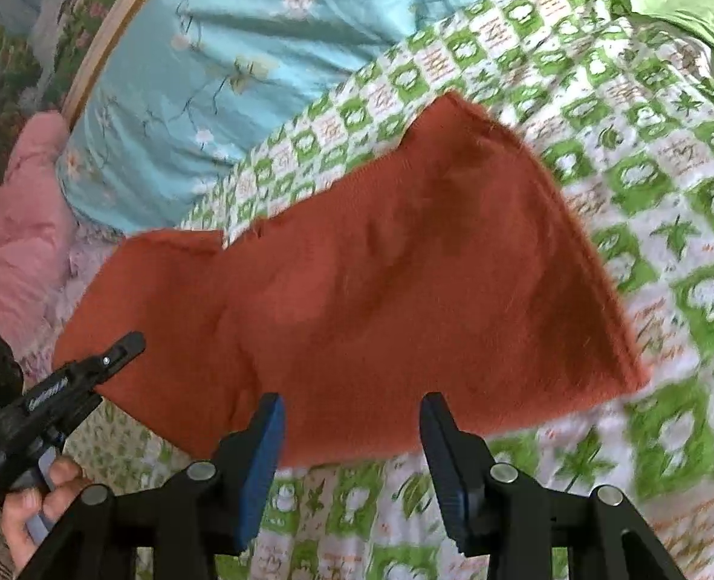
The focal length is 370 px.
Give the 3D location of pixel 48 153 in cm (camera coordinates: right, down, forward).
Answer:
(-78.3, -36.1, 65.3)

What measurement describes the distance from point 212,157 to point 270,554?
1.892 feet

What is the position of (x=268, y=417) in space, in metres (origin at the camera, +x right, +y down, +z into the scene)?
(-0.025, 0.036, 0.100)

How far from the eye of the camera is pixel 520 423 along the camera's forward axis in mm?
143

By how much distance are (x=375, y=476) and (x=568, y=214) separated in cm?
17.9

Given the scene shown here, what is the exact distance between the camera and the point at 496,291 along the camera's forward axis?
0.620 feet

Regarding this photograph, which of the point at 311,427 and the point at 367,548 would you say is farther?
the point at 311,427

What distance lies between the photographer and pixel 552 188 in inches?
7.54

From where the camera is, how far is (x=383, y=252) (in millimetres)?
293

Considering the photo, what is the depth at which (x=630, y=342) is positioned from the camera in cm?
12.1

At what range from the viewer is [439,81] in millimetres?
376

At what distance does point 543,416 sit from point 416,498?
7.2 cm

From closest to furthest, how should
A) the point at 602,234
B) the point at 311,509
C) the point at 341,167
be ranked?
the point at 602,234 < the point at 311,509 < the point at 341,167

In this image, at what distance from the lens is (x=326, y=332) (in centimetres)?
28.2

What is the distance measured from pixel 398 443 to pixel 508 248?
122mm

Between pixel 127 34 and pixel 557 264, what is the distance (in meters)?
0.687

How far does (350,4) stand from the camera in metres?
0.350

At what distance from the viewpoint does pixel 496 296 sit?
18.8 centimetres

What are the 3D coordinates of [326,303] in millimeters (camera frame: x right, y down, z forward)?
(-25, 11, 303)

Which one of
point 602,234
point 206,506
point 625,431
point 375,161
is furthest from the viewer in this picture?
point 375,161

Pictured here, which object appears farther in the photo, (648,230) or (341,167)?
(341,167)

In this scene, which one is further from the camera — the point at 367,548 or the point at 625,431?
the point at 367,548

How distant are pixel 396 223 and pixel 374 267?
0.043 m
